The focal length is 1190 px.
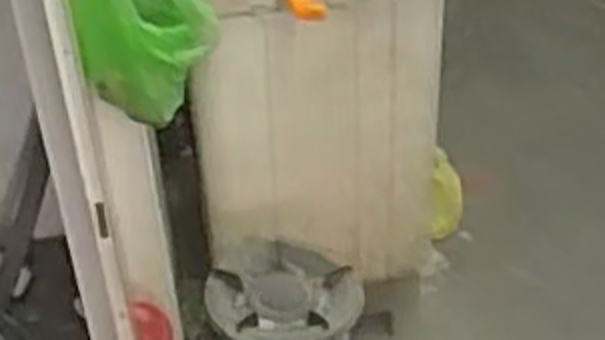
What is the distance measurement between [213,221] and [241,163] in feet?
0.56

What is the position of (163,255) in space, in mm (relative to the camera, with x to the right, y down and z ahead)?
(-221, 135, 1882)

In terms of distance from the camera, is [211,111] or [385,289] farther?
[385,289]

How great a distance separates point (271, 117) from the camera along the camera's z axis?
1674 millimetres

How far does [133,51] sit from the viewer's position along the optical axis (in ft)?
4.98

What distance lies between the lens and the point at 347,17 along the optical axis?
1.63 m

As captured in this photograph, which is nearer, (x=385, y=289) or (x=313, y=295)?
(x=313, y=295)

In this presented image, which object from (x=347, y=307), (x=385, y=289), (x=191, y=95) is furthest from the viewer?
(x=385, y=289)

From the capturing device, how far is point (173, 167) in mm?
2214

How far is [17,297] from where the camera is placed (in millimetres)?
2185

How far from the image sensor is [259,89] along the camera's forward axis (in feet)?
5.43

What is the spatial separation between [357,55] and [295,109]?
117 millimetres

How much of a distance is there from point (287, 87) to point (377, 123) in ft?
0.52

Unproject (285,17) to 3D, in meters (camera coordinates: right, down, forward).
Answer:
(-0.022, -0.201, 1.555)

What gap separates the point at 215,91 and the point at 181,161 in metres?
0.55

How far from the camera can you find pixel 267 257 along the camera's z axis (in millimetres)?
1793

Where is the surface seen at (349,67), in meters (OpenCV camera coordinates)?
(0.065, -0.142, 1.643)

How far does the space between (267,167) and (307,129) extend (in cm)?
10.6

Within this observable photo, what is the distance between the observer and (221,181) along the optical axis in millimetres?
1806

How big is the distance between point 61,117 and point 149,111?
0.547 ft

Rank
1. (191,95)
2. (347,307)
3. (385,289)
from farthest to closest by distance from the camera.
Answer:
(385,289)
(191,95)
(347,307)

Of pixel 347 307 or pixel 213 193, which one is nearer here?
pixel 347 307

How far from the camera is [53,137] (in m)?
1.72
